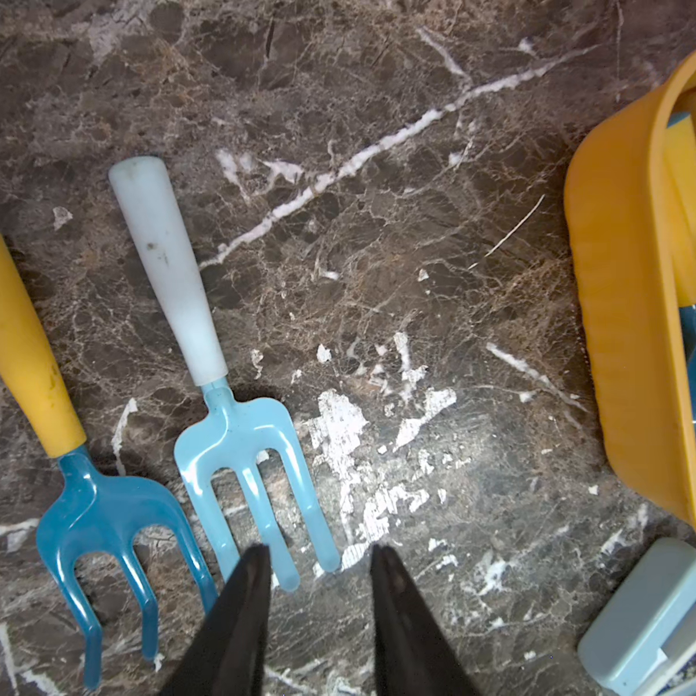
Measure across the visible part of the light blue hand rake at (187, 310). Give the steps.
Physical size ≈ 21.4 cm
Opposite edges: (134, 158), (286, 590)
Apparent size = √((286 - 134)² + (590 - 158)²) = 458 px
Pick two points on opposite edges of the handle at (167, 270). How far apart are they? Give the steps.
Physical size ≈ 2.2 cm
Opposite edges: (149, 278), (195, 260)
Apparent size = √((195 - 149)² + (278 - 260)²) = 49 px
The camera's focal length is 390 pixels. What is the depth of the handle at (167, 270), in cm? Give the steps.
Depth = focal length · physical size / apparent size = 390 · 2.2 / 49 = 17.5 cm
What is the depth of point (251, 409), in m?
0.205
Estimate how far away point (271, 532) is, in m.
0.220
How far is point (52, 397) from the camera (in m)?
0.182
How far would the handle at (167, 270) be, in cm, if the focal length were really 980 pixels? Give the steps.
Depth = focal length · physical size / apparent size = 980 · 2.2 / 49 = 44.0 cm
